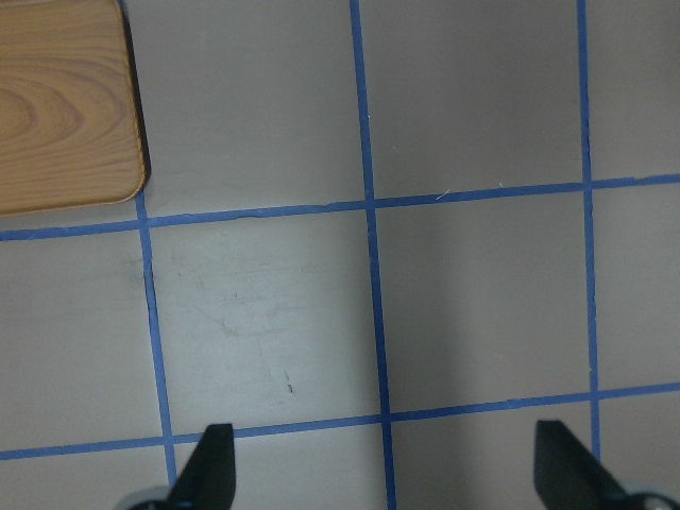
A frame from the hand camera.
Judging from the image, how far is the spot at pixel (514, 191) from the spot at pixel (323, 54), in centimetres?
About 25.2 centimetres.
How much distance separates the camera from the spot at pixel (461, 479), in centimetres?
Maybe 56.1 centimetres.
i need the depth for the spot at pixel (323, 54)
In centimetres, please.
I'd estimate 51.4 centimetres.
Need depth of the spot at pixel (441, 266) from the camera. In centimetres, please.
53.9 centimetres or so.
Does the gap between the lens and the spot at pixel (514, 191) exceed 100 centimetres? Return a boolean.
false
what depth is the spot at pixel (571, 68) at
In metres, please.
The depth is 0.528 metres.
